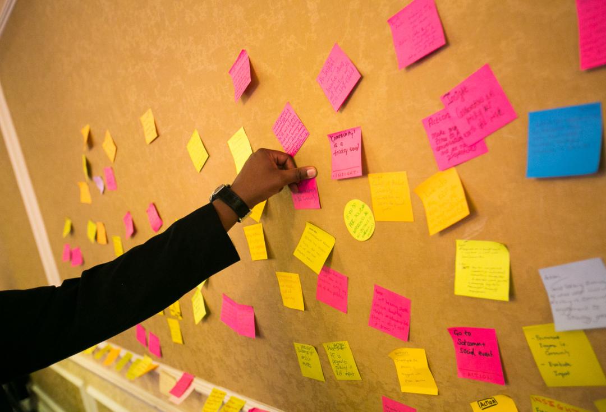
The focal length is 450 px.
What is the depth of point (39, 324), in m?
0.659
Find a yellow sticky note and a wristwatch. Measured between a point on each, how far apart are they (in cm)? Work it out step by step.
Yellow sticky note: at (443, 199), depth: about 56.3 cm
Wristwatch: at (232, 200), depth: about 68.5 cm
Gap across the image: about 28.2 cm
Depth gap = 68.5 - 56.3 = 12.2 cm
Total distance = sqrt(gap across the image^2 + depth gap^2) = sqrt(28.2^2 + 12.2^2) = 30.7 cm
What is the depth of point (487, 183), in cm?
53.1
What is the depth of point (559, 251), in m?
0.497
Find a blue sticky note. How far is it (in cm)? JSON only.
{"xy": [565, 141], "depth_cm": 46.7}
